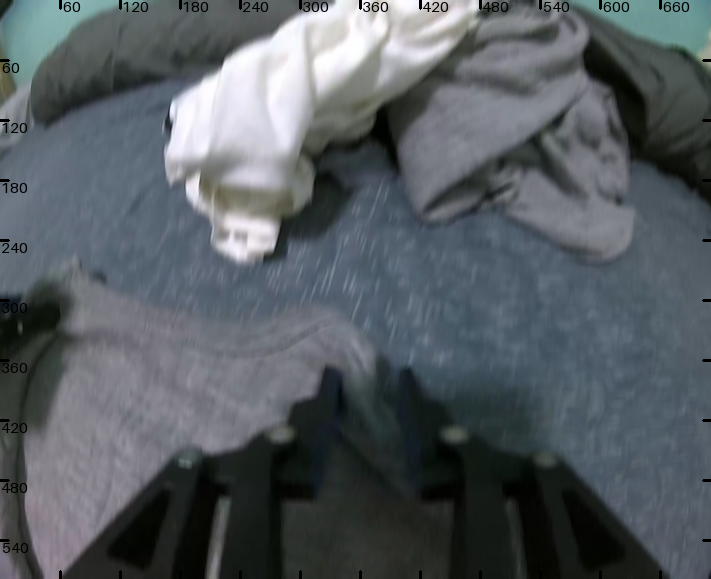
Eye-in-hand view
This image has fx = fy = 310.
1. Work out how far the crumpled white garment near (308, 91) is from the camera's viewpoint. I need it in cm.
About 14 cm.
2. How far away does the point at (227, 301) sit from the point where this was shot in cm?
Roughly 16 cm from the viewpoint.
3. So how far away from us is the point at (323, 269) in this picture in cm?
About 18 cm from the camera.
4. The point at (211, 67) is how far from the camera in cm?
35 cm from the camera.
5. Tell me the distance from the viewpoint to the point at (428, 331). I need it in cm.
Depth: 15 cm.
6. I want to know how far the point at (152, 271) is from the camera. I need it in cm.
Somewhere near 17 cm.
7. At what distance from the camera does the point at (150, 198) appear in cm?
Maybe 21 cm.
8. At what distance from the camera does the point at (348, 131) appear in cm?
It's about 19 cm away.
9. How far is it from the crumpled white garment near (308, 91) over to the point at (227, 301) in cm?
About 12 cm apart.
